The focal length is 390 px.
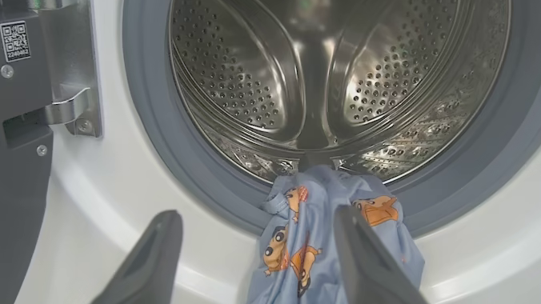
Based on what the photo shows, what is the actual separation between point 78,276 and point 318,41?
42.3 cm

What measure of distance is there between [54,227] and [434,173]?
1.107 ft

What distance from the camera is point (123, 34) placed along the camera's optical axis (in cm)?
25.4

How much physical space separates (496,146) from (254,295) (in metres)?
0.232

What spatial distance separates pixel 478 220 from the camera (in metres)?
0.339

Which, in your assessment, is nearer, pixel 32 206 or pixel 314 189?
pixel 32 206

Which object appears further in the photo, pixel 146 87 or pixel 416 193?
pixel 416 193

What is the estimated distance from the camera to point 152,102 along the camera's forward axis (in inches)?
10.93

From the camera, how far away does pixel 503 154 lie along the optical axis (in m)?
0.304

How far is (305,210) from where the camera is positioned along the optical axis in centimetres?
32.3

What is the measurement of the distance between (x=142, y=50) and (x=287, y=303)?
8.32 inches

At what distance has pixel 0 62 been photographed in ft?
0.640

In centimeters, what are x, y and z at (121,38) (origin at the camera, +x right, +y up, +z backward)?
(-9.9, 7.5, -25.6)

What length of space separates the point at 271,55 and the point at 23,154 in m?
0.393

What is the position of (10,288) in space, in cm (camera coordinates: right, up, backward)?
(-17.0, -9.0, -25.0)

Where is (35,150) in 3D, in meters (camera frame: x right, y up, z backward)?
(-0.144, 0.001, -0.235)

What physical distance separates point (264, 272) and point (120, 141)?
0.515 ft

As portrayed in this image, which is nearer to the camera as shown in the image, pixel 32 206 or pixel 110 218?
pixel 32 206

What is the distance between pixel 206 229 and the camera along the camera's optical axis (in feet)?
1.121

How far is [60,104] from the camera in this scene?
24.9 centimetres

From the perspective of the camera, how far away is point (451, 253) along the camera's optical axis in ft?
1.172
